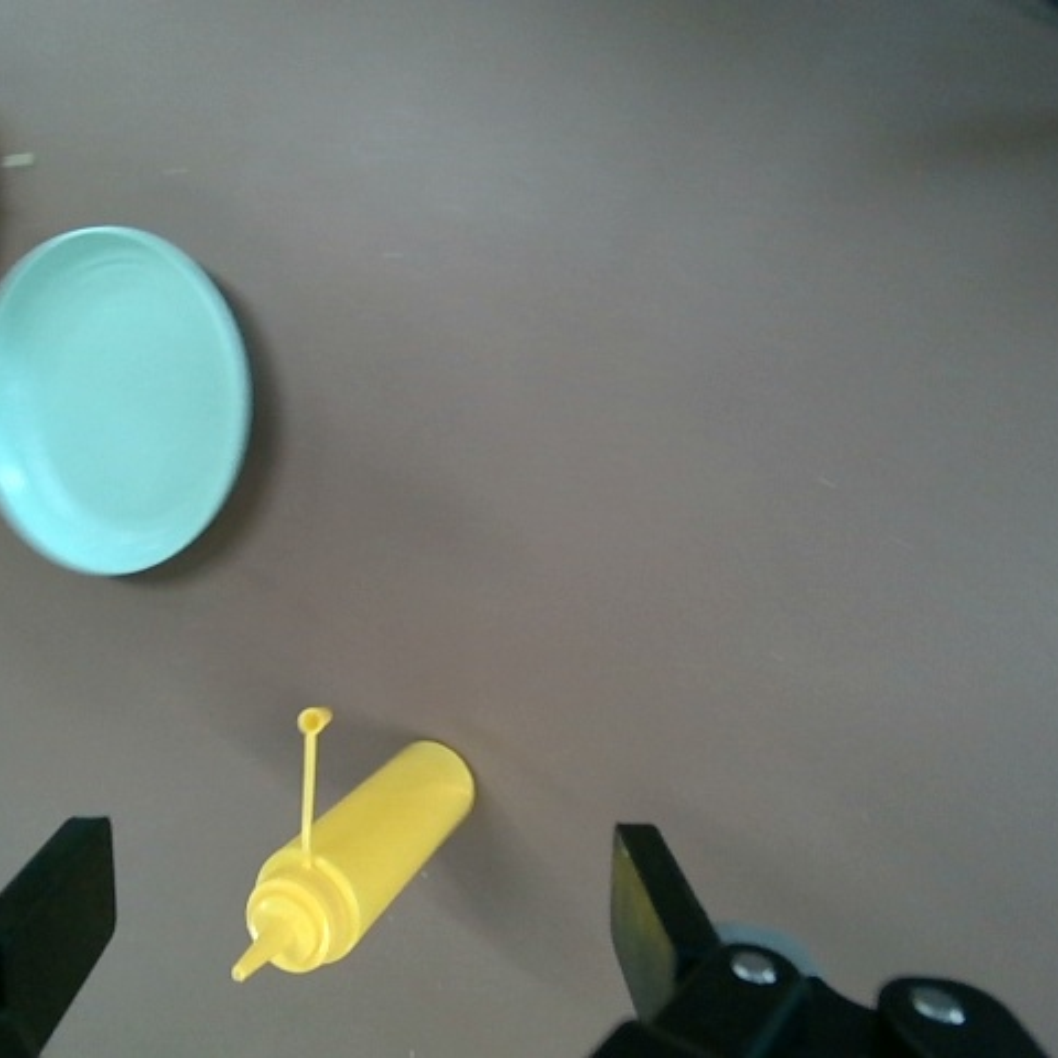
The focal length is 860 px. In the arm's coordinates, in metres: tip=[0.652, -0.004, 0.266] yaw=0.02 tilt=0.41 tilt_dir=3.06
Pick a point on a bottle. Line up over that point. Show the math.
Bottle: pixel (329, 882)
Spot straight below the gripper: (620, 615)
Error right in the image ≈ -0.086 m
Error up in the image ≈ -0.085 m
Image right, in the arm's axes = (cos(yaw), sin(yaw)) = (cos(0.02), sin(0.02)) = (1.000, 0.020)
Image up, in the arm's axes = (-sin(yaw), cos(yaw)) = (-0.020, 1.000)
Move = error right · image right + error up · image up = -0.086 · (1.000, 0.020) + (-0.085) · (-0.020, 1.000) = (-0.084, -0.087) m
New position = tip + move = (0.652, -0.004) + (-0.084, -0.087) = (0.568, -0.091) m
Length of the move = √((-0.084)² + (-0.087)²) = 0.121 m
Already lined up (within 0.02 m)? 0.121 ≥ 0.02, so no
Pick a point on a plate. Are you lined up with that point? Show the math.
Plate: pixel (109, 369)
Spot straight below the gripper: (620, 615)
Error right in the image ≈ -0.302 m
Error up in the image ≈ 0.135 m
Image right, in the arm's axes = (cos(yaw), sin(yaw)) = (cos(0.02), sin(0.02)) = (1.000, 0.020)
Image up, in the arm's axes = (-sin(yaw), cos(yaw)) = (-0.020, 1.000)
Move = error right · image right + error up · image up = -0.302 · (1.000, 0.020) + 0.135 · (-0.020, 1.000) = (-0.305, 0.129) m
New position = tip + move = (0.652, -0.004) + (-0.305, 0.129) = (0.347, 0.125) m
Length of the move = √((-0.305)² + 0.129²) = 0.331 m
Lined up (within 0.02 m)? 0.331 ≥ 0.02, so no
